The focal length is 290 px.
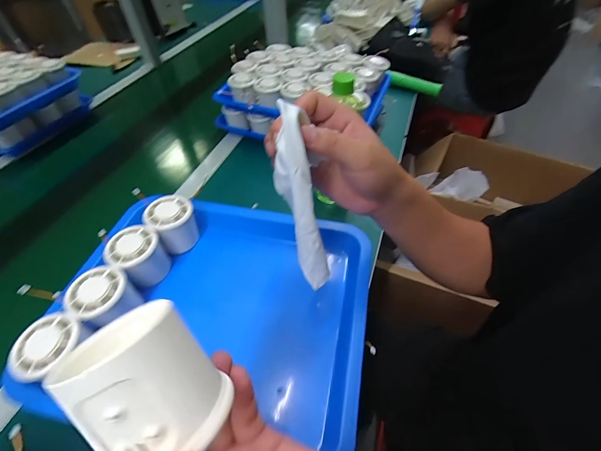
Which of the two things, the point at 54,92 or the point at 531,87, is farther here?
the point at 531,87

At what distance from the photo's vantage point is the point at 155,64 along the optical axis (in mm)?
889

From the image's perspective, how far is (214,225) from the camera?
0.404 m

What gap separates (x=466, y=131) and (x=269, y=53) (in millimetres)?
1065

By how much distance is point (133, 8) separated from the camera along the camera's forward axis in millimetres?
787

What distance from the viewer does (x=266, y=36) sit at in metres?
0.817

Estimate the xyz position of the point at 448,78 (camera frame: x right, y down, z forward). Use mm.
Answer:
(596, -594, 1189)

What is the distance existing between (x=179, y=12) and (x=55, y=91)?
1.958ft

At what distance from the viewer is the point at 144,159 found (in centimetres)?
101.1

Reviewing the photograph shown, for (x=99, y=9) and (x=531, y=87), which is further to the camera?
(x=531, y=87)

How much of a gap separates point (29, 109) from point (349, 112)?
2.482 feet

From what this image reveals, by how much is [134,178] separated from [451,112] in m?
1.309

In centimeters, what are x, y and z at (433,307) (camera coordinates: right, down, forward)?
(34.2, 21.0, 75.7)

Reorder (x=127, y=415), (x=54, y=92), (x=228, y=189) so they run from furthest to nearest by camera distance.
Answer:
1. (x=54, y=92)
2. (x=228, y=189)
3. (x=127, y=415)

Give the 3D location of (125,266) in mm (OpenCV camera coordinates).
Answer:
(-191, 45, 322)

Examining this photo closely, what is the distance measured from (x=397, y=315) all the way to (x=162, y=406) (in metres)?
0.738

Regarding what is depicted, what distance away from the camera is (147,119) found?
38.77 inches

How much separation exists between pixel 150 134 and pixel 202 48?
361 mm

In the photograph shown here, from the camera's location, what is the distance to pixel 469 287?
0.358m

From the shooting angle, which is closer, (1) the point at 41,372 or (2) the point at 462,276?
(1) the point at 41,372

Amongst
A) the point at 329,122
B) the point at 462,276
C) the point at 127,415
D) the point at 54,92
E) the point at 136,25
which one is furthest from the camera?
the point at 136,25

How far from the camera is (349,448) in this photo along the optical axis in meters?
0.236

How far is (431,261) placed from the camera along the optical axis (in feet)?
1.114
